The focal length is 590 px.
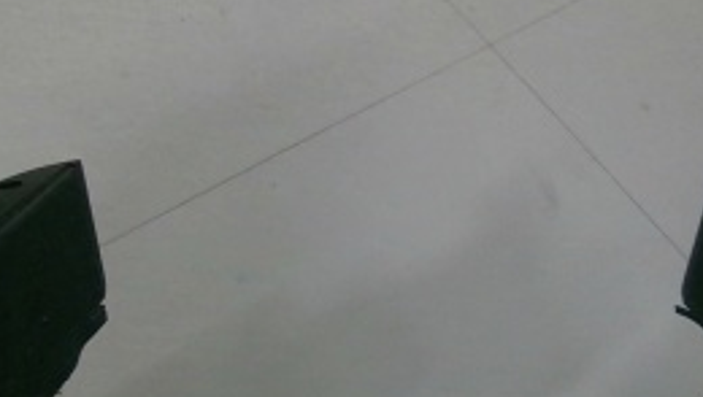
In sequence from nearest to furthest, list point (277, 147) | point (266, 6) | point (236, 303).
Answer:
point (236, 303)
point (277, 147)
point (266, 6)

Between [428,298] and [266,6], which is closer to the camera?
[428,298]

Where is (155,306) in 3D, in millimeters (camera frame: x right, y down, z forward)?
(-43, 24, 127)

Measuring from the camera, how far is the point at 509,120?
16.0cm

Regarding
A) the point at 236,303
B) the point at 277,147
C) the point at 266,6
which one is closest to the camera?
the point at 236,303

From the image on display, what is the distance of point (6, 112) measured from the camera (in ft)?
0.483

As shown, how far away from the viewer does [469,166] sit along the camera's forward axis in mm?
152

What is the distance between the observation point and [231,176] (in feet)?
0.472

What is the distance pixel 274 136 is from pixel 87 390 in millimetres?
73

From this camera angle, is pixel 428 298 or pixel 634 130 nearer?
pixel 428 298

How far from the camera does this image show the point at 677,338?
0.439 ft

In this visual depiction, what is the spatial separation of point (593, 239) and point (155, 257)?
10.5 cm

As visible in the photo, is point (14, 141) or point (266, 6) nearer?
point (14, 141)

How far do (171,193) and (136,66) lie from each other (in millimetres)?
40

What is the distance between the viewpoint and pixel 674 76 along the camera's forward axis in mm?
173

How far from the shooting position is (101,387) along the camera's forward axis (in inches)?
4.62

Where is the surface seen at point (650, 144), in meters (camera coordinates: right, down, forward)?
(0.082, -0.015, 0.161)

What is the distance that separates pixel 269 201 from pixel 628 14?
127mm

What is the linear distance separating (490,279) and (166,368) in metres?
0.075

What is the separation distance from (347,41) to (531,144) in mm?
58

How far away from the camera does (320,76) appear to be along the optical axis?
0.530 ft

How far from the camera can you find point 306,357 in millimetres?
124

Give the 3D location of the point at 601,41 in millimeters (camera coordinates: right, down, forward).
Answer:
(75, -47, 177)
